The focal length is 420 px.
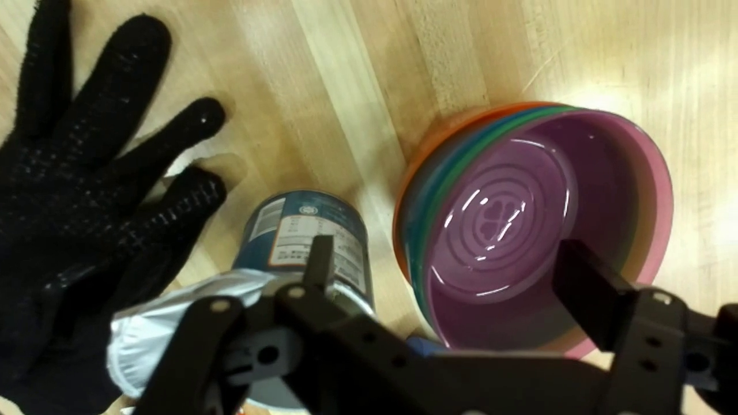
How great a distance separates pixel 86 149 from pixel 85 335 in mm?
103

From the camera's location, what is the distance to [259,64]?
21.4 centimetres

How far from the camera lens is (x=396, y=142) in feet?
0.77

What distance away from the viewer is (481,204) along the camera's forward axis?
21.7cm

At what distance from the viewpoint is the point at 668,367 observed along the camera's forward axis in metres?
0.08

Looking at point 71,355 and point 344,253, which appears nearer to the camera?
point 344,253

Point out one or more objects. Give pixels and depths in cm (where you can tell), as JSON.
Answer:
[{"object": "blue-labelled can", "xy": [312, 230]}, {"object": "black glove", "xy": [104, 172], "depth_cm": 21.1}]

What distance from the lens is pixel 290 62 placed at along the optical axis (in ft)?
0.70

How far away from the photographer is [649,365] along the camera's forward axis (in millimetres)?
83

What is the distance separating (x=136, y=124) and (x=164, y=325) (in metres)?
0.12

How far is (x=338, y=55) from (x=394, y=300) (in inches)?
6.34

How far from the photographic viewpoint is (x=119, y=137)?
0.22m

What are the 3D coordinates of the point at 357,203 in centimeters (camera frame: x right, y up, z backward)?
(-0.7, 0.2, -25.0)

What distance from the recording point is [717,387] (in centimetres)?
11.2

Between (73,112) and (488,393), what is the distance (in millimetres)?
225

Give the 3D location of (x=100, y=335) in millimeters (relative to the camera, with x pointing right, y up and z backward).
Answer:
(-150, -71, -235)

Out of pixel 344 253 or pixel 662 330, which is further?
pixel 344 253

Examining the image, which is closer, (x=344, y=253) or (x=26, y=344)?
(x=344, y=253)
